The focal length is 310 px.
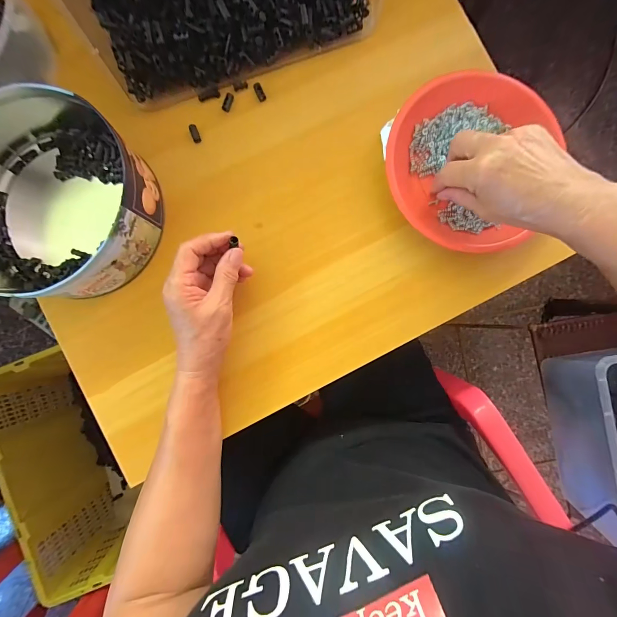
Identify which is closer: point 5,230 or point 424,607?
point 424,607

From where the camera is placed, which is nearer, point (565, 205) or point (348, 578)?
point (348, 578)

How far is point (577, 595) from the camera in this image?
0.467ft

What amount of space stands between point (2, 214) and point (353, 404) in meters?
0.513

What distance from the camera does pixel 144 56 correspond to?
331 millimetres

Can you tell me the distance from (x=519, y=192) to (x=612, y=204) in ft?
0.206

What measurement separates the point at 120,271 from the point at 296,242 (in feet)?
0.623

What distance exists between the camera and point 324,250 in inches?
14.49

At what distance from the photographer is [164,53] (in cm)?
33.3

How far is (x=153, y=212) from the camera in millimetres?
335

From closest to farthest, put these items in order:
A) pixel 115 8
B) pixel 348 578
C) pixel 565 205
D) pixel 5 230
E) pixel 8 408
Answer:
1. pixel 348 578
2. pixel 565 205
3. pixel 115 8
4. pixel 5 230
5. pixel 8 408

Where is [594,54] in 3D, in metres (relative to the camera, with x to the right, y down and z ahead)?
(0.809, -0.719, 0.890)

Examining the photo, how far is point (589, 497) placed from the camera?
1.598 ft

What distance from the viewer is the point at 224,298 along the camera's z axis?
0.301m

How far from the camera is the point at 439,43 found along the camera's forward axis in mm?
357

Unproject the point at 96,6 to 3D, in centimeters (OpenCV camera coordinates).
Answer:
(-20.8, -29.5, 30.7)

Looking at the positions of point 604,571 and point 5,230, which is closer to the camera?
point 604,571

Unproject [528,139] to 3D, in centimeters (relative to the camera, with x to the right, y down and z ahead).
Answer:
(18.6, -14.3, 26.6)

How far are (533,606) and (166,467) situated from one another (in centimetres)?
28.3

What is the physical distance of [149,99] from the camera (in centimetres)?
35.2

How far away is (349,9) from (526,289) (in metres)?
0.854

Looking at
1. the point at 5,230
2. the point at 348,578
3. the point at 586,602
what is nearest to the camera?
the point at 586,602

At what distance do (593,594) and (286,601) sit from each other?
0.506 feet
